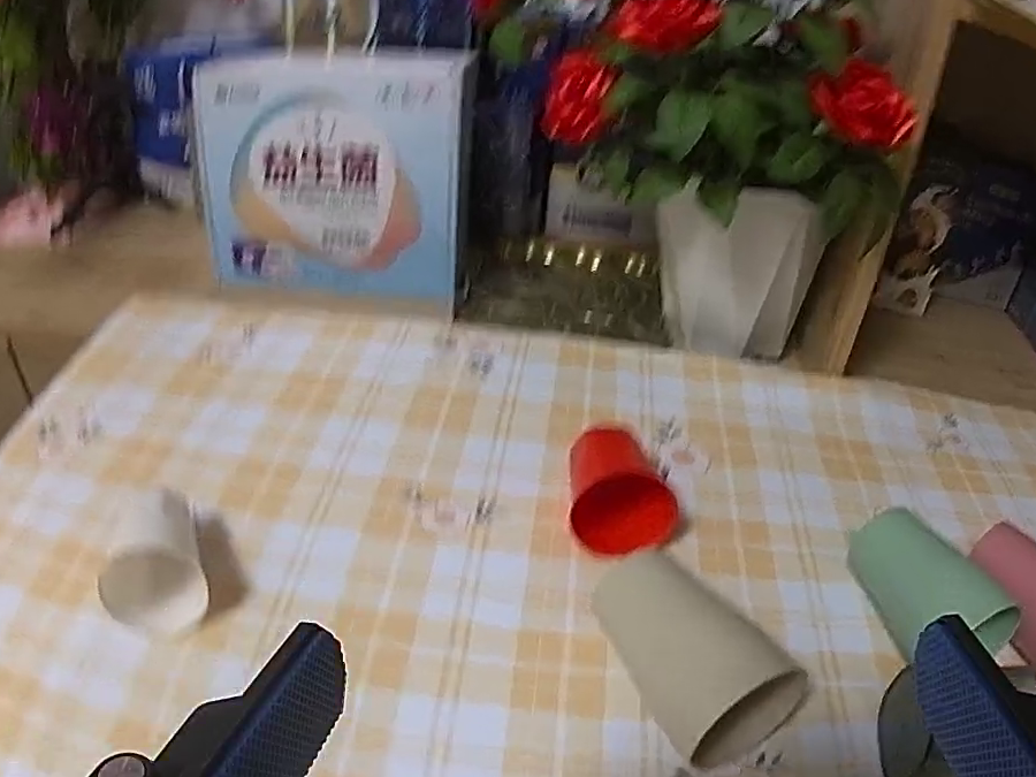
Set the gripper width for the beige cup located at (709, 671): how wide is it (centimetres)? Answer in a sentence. The real-world width of the beige cup located at (709, 671) is close to 6.2cm.
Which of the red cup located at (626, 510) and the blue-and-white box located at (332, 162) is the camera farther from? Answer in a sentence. Of the red cup located at (626, 510) and the blue-and-white box located at (332, 162), the one with the larger depth is the blue-and-white box.
